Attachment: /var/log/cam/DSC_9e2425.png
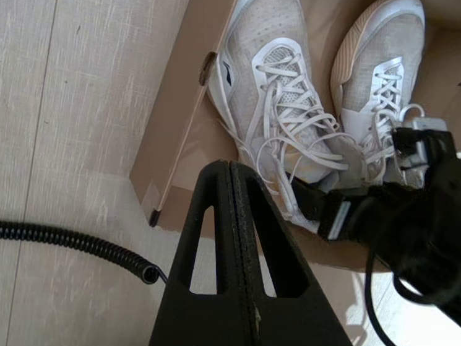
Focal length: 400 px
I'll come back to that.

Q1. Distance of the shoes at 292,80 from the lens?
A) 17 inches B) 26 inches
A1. A

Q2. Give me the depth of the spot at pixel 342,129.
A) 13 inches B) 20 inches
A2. B

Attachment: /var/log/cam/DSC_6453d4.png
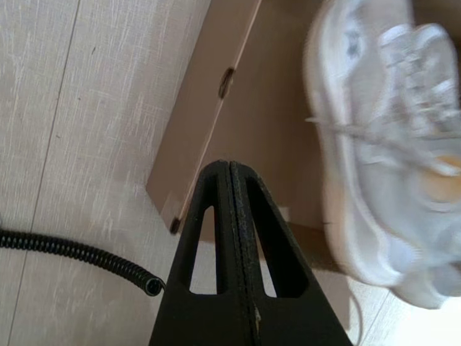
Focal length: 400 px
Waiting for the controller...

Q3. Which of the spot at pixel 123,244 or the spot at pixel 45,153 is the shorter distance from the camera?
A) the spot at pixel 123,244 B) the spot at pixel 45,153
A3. B

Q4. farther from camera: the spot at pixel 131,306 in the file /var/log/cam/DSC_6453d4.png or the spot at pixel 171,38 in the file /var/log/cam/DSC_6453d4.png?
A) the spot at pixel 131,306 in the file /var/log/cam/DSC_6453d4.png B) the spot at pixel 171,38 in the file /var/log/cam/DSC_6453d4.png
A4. A

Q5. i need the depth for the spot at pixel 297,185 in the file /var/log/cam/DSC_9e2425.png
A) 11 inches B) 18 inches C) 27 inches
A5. B

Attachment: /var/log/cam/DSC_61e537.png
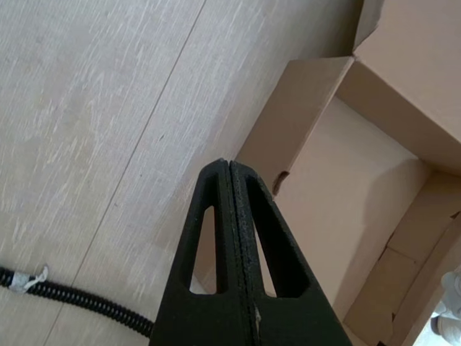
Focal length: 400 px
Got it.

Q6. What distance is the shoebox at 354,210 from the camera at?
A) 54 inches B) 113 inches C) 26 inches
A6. C

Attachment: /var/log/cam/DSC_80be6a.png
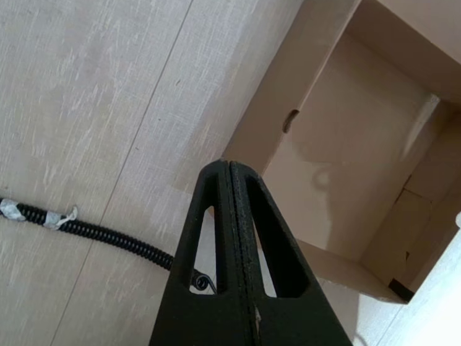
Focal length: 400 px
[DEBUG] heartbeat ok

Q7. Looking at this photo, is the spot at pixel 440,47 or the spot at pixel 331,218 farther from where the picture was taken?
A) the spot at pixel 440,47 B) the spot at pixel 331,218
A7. B

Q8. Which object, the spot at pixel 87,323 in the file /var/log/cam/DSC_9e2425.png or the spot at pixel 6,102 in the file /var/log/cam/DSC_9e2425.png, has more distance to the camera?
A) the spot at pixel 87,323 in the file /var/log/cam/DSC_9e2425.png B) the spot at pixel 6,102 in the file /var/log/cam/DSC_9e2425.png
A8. A

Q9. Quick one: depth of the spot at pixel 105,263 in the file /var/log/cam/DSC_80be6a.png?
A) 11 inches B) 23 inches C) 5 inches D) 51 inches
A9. B

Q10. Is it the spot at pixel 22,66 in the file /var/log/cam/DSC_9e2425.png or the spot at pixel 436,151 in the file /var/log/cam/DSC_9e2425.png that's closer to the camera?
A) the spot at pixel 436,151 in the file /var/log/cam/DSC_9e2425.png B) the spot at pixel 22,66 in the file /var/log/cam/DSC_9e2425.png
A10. A

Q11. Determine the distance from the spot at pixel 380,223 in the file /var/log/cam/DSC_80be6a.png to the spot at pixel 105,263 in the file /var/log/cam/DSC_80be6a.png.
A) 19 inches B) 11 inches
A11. A

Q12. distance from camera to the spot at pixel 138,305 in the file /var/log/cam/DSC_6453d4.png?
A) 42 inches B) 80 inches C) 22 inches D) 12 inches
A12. C

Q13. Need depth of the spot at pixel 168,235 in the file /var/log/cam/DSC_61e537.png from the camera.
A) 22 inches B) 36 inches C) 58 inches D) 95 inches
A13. A

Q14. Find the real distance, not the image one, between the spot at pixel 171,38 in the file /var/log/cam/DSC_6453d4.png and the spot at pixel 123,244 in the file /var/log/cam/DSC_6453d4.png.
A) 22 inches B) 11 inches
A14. B

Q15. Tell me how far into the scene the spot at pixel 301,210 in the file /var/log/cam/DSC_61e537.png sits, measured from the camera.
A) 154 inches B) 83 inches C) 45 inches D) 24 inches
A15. D

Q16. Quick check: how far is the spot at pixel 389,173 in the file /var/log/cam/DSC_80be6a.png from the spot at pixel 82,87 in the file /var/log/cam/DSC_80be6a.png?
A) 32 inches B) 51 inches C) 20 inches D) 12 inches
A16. C

